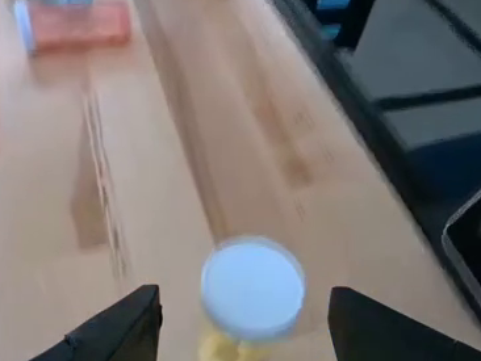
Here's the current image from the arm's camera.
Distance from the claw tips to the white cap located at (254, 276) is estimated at 0.9 centimetres.
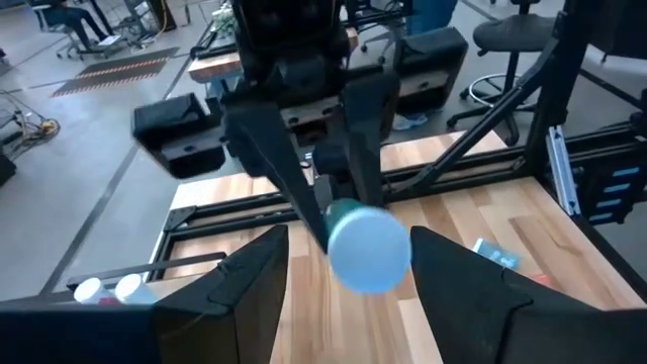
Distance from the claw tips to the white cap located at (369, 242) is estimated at 1.3 centimetres.
